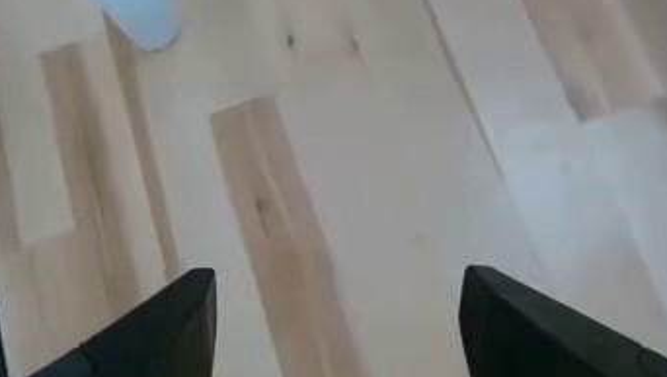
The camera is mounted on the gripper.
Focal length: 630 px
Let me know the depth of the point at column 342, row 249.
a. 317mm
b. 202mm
a. 317mm
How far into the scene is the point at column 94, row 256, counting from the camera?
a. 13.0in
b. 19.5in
a. 13.0in
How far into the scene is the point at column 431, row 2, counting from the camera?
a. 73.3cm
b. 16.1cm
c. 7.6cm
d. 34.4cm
d. 34.4cm
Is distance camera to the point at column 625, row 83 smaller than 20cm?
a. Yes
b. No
b. No
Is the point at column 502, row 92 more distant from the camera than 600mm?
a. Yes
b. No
b. No
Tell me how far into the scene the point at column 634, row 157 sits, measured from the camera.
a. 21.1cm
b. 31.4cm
b. 31.4cm
